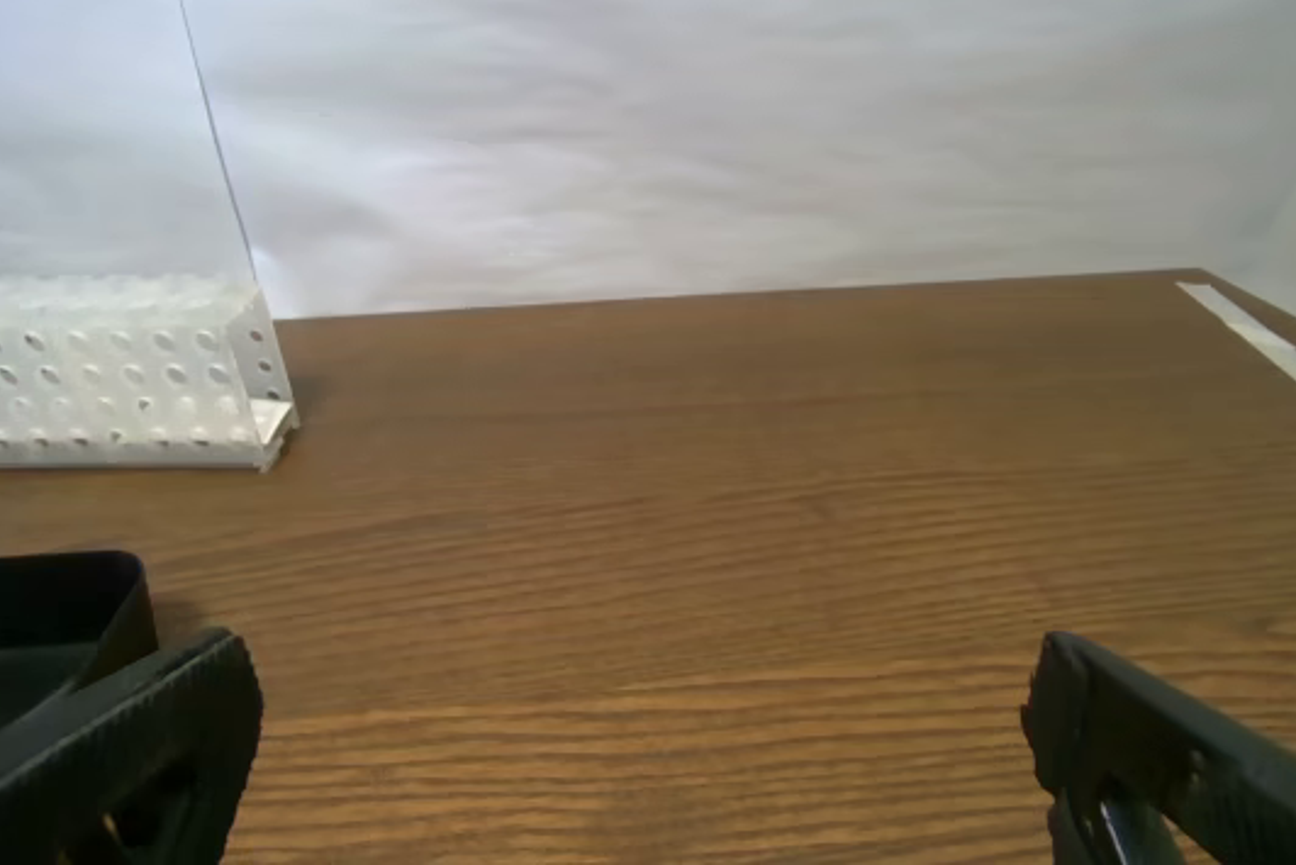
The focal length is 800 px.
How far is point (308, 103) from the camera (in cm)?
53.2
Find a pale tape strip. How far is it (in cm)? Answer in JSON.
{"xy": [1219, 305], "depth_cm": 60.5}
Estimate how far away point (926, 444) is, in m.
0.450
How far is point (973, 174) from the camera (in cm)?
60.5
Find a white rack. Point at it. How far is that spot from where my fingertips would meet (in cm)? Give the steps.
Where the fingertips would meet: pixel (647, 671), depth ≈ 9.8 cm
White rack: pixel (66, 369), depth ≈ 41.7 cm
Forward = object depth − fingertip depth = 41.7 − 9.8 = 31.9 cm
Right of the fingertips ≈ -30.6 cm
Down from the fingertips ≈ -6.4 cm
Distance = √(forward² + right² + down²) = √(31.9² + (-30.6)² + (-6.4)²) = 44.7 cm
